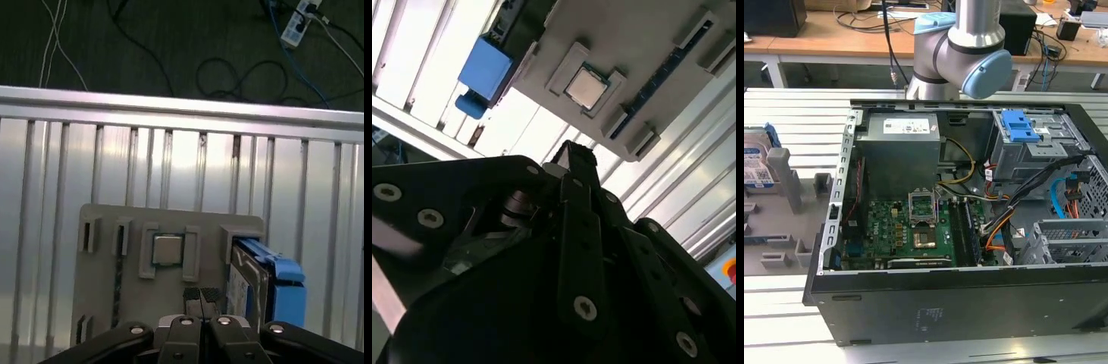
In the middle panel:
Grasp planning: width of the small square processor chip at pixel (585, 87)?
3.3 cm

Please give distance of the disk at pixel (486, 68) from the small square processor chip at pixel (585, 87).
16.3 cm

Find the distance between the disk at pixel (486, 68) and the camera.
15.9 cm

